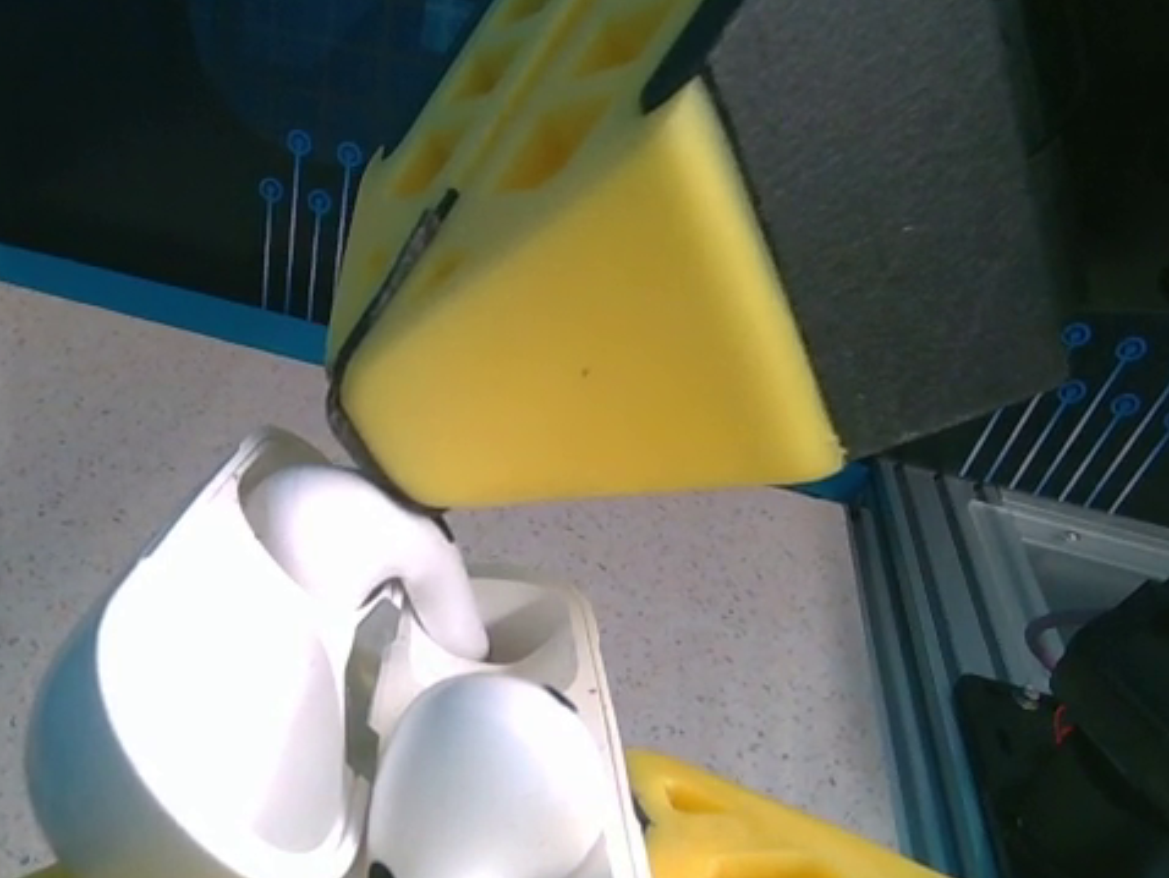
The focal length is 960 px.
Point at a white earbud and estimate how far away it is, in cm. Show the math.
Pixel: (487, 793)
Edge pixels: (373, 800), (591, 843)
Size in the image = sqrt((591 - 373)**2 + (843 - 800)**2) = 222 px
Actual size ~ 1.5 cm
Distance = focal length * actual size / size in the image = 960 * 1.5 / 222 = 6.5 cm
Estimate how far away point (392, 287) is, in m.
0.08
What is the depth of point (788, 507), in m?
0.63
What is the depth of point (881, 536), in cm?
63.1
